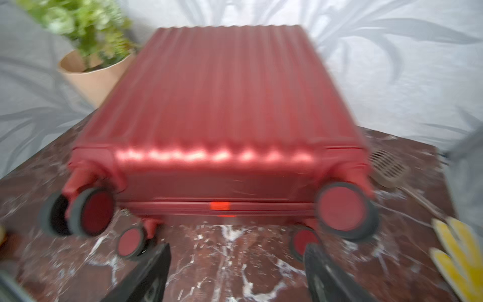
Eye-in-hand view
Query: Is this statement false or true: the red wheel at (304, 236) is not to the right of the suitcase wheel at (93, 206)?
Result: False
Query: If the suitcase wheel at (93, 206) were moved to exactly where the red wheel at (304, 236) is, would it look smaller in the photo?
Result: Yes
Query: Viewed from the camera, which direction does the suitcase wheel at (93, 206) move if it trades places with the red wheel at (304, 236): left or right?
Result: Right
